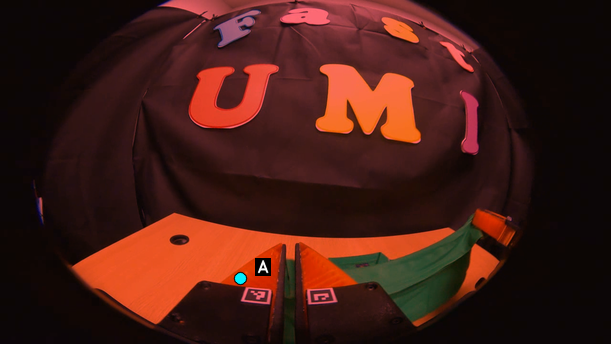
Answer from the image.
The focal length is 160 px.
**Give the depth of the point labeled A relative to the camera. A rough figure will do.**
72 mm.

